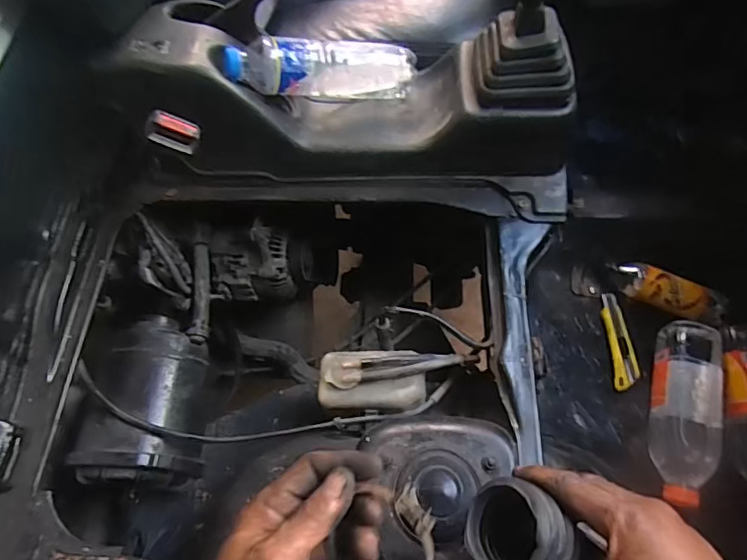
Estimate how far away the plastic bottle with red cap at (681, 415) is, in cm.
71.6
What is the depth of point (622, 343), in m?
0.780
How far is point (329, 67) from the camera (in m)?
0.581
